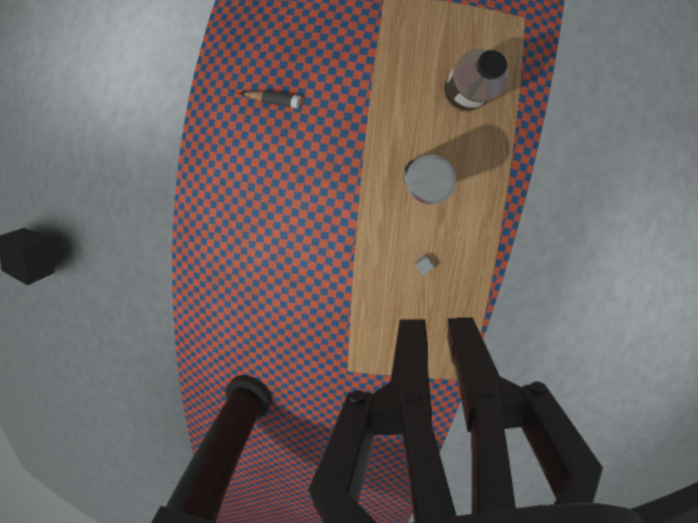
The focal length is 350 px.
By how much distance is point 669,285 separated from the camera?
3.976ft

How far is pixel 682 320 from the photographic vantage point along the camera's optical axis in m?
1.25

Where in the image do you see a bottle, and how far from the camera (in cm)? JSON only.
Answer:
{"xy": [476, 79], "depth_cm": 31.5}

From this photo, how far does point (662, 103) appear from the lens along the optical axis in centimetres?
98.8

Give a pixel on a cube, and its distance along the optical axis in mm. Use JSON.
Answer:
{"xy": [424, 265], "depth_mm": 491}

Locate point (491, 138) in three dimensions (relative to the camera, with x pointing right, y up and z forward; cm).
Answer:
(19.9, 17.7, 44.6)

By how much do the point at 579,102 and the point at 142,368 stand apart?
2.54 m

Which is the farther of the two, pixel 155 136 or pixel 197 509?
pixel 155 136

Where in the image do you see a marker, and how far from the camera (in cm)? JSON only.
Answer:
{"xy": [275, 98], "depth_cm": 45.6}

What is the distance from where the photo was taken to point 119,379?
1798 mm

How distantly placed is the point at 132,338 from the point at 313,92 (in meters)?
1.80

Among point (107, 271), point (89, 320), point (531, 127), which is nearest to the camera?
point (531, 127)

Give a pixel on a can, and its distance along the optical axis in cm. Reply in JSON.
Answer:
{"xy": [429, 178], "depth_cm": 34.7}

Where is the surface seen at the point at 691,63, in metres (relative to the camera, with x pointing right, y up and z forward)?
(1.591, 0.977, 0.882)

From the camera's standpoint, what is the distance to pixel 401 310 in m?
0.54

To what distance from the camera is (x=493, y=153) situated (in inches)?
17.77

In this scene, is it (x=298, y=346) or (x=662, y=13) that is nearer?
(x=298, y=346)

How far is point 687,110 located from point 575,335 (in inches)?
49.46

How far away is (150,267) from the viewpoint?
60.19 inches

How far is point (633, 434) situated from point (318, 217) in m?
2.37

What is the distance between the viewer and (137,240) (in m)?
1.50
